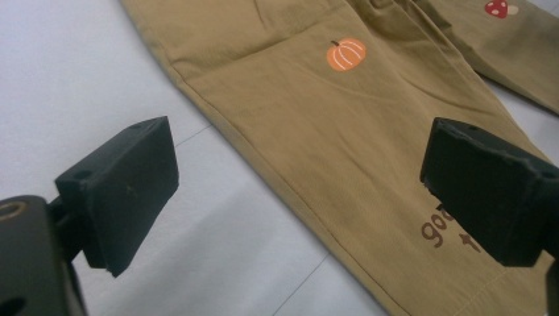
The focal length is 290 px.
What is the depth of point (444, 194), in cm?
8.6
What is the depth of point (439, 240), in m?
0.15
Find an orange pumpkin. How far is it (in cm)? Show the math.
Pixel: (346, 54)
Opposite edges: (327, 54), (365, 54)
Size in pixels = 365 - 327 = 38 px
Real size ≈ 2.6 cm
Distance from the camera = focal length * real size / size in pixels = 290 * 2.6 / 38 = 19.8 cm
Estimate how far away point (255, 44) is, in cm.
18.9
